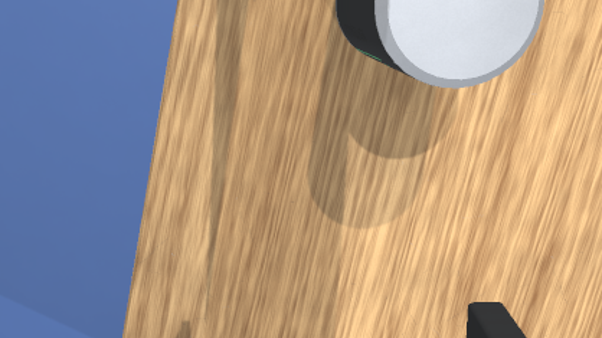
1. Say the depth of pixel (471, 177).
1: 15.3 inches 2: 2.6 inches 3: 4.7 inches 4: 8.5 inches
1
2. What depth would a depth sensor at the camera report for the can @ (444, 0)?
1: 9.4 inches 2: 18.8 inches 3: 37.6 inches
1
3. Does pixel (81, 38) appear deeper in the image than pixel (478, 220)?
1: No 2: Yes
2
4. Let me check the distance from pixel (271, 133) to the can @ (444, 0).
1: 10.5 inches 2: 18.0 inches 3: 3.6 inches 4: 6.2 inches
4
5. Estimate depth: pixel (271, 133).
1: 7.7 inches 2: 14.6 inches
2
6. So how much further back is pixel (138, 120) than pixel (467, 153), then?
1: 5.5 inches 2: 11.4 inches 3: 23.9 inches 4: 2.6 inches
3
